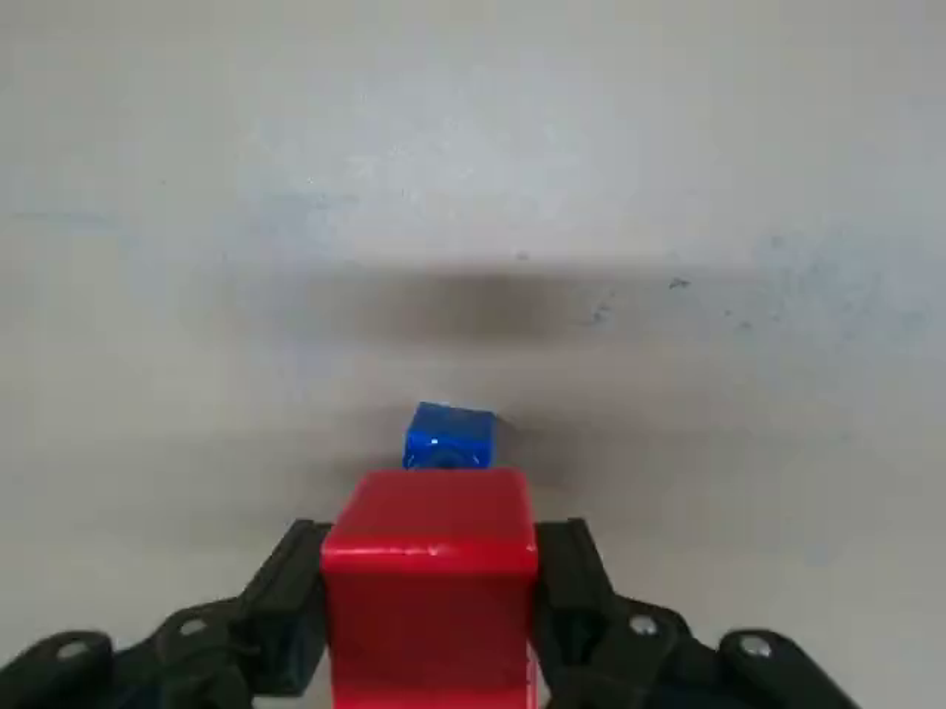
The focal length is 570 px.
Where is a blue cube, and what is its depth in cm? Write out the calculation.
Pixel: (448, 436)
Edges: (407, 434), (493, 440)
Apparent size = sqrt((493 - 407)**2 + (440 - 434)**2) = 86 px
Physical size ~ 3.1 cm
Depth = focal length * physical size / apparent size = 570 * 3.1 / 86 = 20.5 cm
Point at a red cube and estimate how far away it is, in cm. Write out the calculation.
Pixel: (429, 554)
Edges: (327, 588), (531, 588)
Apparent size = 531 - 327 = 204 px
Physical size ~ 4.2 cm
Depth = focal length * physical size / apparent size = 570 * 4.2 / 204 = 11.7 cm
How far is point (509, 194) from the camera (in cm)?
21.4
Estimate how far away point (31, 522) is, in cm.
24.4
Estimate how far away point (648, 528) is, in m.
0.241
